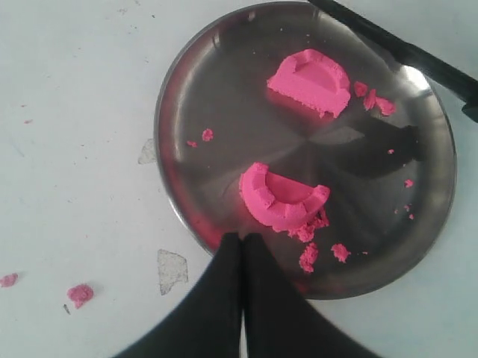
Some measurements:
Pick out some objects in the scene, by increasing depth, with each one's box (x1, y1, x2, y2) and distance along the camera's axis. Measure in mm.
pink sand crumb: [67, 284, 93, 309]; 257 mm
pink molded sand piece: [240, 163, 330, 232]; 284 mm
pink molded sand piece: [299, 242, 318, 274]; 291 mm
pink sand crumb: [288, 207, 329, 242]; 296 mm
pink sand crumb: [331, 244, 351, 263]; 297 mm
pink sand crumb: [202, 128, 214, 142]; 309 mm
pink molded sand piece: [267, 49, 350, 118]; 326 mm
round metal plate: [155, 3, 456, 299]; 327 mm
pink molded sand piece: [364, 89, 376, 110]; 347 mm
pink molded sand piece: [354, 81, 368, 98]; 348 mm
pink molded sand piece: [376, 97, 396, 116]; 348 mm

